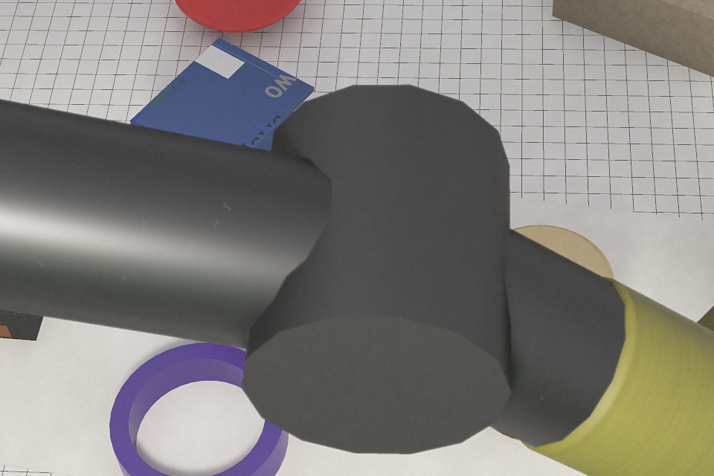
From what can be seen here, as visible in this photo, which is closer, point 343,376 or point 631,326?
point 343,376

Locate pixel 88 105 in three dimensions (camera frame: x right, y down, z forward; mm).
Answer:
(-180, -89, 1001)

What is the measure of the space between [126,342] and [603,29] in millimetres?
386

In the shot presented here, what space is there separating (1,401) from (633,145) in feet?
1.386

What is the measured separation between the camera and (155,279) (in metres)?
0.398

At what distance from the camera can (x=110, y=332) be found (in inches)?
34.97

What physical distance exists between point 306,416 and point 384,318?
0.057 m

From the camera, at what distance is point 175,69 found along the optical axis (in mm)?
1016

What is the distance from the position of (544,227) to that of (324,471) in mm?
184

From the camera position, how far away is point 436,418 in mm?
427

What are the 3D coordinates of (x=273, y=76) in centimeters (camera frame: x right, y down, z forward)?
(-4.6, -8.9, 82.0)

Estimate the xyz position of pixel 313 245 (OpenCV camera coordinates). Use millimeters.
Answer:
(-12, 2, 407)

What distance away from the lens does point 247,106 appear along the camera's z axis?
807 mm

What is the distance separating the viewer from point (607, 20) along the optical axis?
0.999m

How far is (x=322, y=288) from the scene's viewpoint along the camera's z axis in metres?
0.396

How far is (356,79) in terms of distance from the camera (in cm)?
100.1

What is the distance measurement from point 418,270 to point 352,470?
44.3 cm

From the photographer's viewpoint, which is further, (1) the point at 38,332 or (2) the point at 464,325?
(1) the point at 38,332

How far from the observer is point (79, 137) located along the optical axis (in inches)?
15.73

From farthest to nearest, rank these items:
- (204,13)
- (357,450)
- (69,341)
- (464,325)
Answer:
(204,13)
(69,341)
(357,450)
(464,325)

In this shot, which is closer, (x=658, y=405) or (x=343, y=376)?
(x=343, y=376)

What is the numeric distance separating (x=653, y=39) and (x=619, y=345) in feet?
1.905

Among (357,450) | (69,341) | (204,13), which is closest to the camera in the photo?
(357,450)
